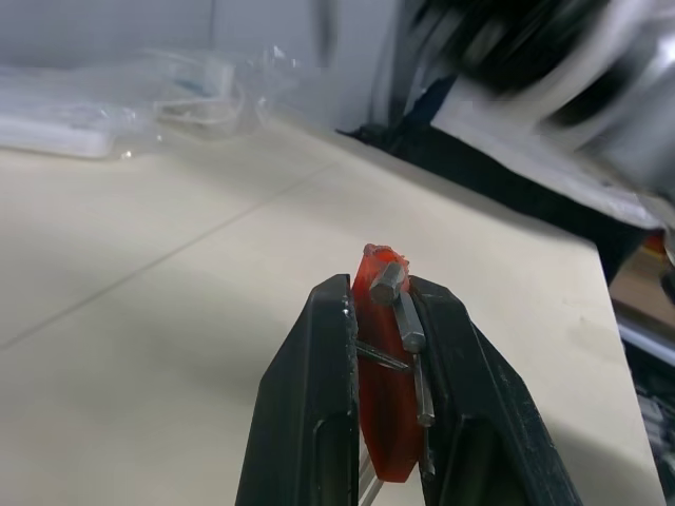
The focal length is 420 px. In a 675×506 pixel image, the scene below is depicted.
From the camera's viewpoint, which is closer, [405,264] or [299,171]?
[405,264]

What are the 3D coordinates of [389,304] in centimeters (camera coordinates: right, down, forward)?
(1.0, 0.9, 7.9)

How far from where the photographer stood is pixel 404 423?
69 millimetres

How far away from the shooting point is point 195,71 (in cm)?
52.2

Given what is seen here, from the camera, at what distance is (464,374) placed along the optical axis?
2.44 inches

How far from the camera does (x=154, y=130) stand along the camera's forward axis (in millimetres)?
444

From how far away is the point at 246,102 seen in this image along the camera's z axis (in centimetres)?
54.3

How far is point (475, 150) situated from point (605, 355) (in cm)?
37.5

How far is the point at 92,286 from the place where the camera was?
278 mm

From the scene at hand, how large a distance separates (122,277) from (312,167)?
0.326 metres

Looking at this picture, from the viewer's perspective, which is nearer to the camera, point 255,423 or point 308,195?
point 255,423

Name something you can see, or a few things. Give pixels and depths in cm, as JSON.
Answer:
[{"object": "orange hex key holder", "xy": [382, 359], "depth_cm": 7.3}]

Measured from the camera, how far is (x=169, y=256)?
1.058 ft

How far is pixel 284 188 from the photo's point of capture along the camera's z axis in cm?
48.0

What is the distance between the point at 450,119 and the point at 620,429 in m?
0.463

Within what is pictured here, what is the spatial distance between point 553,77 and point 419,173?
0.589 m

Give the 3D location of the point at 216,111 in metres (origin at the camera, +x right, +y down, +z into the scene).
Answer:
(-0.150, -0.179, 0.517)

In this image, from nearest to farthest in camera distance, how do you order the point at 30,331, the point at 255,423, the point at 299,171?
the point at 255,423
the point at 30,331
the point at 299,171
